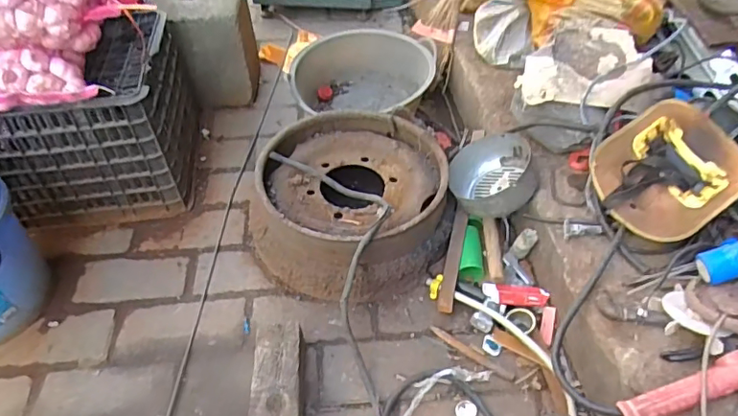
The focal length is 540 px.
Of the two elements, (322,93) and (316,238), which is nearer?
(316,238)

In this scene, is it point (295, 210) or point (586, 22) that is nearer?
point (295, 210)

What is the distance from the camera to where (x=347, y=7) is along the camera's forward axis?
2.003 meters

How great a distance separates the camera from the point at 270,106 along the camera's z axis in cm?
160.9

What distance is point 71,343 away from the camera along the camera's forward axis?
1028mm

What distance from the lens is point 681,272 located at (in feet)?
2.934

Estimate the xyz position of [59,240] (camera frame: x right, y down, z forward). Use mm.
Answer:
(-712, 74, 1239)

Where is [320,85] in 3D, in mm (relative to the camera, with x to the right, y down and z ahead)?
(-141, -357, 1572)

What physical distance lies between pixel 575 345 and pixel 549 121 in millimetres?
455

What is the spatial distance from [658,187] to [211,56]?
3.696ft

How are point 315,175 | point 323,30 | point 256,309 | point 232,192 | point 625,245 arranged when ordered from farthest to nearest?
1. point 323,30
2. point 232,192
3. point 315,175
4. point 256,309
5. point 625,245

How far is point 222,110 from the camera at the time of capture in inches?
62.13

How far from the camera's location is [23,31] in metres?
0.935

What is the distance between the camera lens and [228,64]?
1.477 metres

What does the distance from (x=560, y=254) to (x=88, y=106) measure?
3.056 ft

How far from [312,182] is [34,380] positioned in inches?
25.14

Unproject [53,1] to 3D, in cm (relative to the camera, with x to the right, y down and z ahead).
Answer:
(-54.7, -35.8, 93.3)

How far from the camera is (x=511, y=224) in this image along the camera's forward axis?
1180 millimetres

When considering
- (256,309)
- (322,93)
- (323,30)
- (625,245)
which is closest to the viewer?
(625,245)

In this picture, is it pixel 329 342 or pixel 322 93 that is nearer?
pixel 329 342

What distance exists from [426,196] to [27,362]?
0.822 meters

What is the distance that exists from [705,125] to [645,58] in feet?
0.805

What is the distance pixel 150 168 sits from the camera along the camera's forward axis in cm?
115.1
